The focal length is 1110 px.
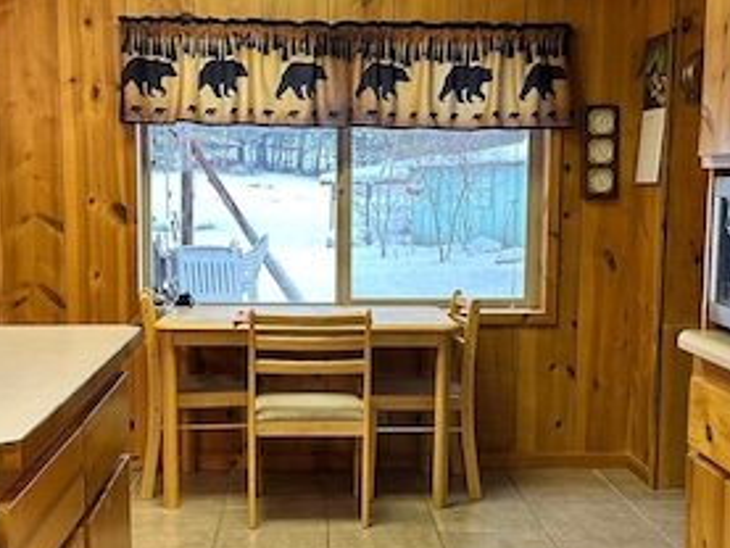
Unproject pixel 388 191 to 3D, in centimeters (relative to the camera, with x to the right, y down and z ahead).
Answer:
(10, -36, 485)

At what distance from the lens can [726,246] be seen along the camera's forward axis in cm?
240

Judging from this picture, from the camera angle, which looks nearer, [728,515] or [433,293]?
[728,515]

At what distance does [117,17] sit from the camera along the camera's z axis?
4603mm

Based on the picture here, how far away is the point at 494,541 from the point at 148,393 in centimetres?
168

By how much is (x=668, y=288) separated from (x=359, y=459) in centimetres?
145

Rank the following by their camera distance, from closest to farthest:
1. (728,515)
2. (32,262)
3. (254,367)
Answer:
(728,515)
(254,367)
(32,262)

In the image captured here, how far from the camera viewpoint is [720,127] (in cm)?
231

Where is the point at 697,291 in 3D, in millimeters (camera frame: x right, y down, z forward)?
(1330, 72, 4466)

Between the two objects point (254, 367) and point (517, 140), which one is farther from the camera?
point (517, 140)

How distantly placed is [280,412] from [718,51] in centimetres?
218

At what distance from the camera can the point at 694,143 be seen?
438 centimetres

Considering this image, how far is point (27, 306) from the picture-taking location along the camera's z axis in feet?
15.4

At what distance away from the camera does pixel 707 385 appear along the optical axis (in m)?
2.30

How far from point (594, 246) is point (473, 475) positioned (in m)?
1.15

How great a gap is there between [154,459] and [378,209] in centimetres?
144

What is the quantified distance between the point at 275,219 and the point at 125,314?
77cm

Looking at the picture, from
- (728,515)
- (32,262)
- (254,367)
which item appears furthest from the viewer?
(32,262)

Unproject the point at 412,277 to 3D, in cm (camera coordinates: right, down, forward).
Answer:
(21, 2, 491)

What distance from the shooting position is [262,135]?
15.8 ft

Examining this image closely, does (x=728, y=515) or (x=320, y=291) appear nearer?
(x=728, y=515)

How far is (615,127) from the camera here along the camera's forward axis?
4.73 metres

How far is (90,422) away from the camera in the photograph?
189cm
